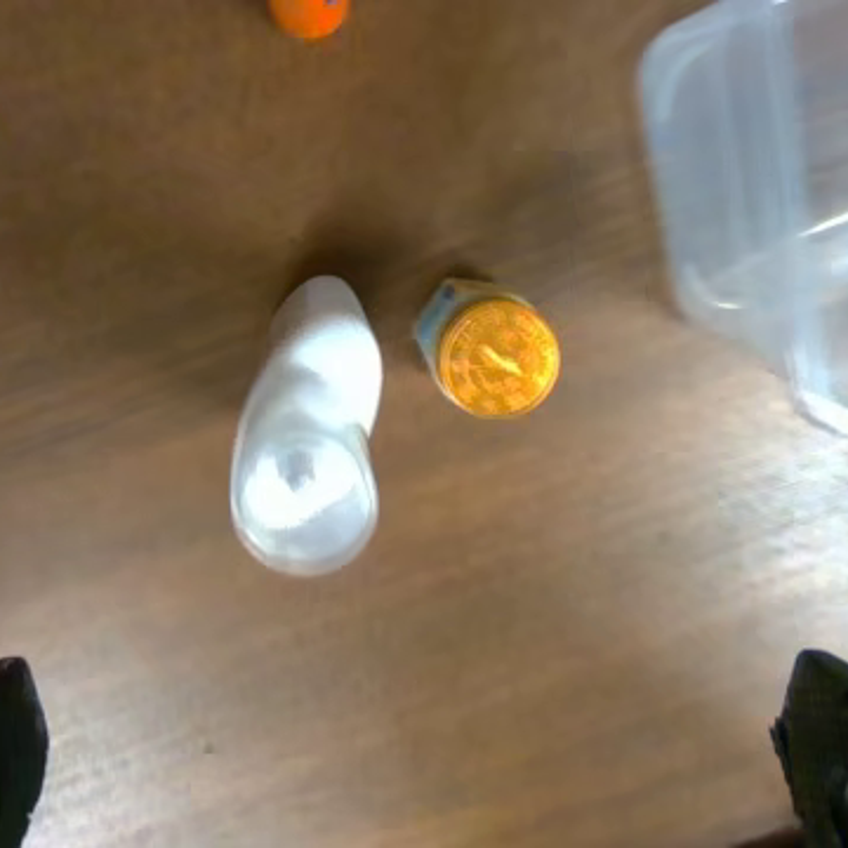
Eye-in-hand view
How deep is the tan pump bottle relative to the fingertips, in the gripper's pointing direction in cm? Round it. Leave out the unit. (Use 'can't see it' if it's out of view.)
can't see it
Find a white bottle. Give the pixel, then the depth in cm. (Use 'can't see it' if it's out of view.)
(x=307, y=429), 17 centimeters
